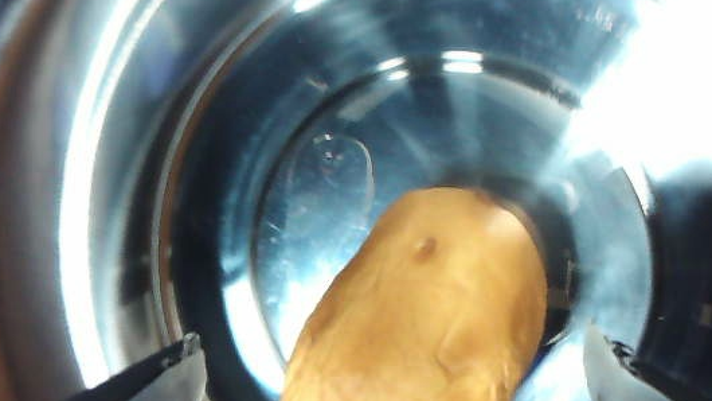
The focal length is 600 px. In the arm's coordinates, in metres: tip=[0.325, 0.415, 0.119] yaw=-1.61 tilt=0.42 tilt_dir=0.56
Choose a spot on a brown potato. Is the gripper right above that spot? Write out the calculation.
Brown potato: pixel (414, 345)
Where the gripper would land: (397, 352)
Error right in the image ≈ 0.003 m
Error up in the image ≈ 0.001 m
Image right, in the arm's axes = (cos(yaw), sin(yaw)) = (cos(-1.61), sin(-1.61)) = (-0.039, -0.999)
Image up, in the arm's axes = (-sin(yaw), cos(yaw)) = (0.999, -0.039)
Move = error right × image right + error up × image up = 0.003 × (-0.039, -0.999) + 0.001 × (0.999, -0.039) = (0.001, -0.003) m
New position = tip + move = (0.325, 0.415) + (0.001, -0.003) = (0.326, 0.412) m
Distance to move = √(0.001² + (-0.003)²) = 0.003 m
Lined up (within 0.02 m)? 0.003 < 0.02, so yes
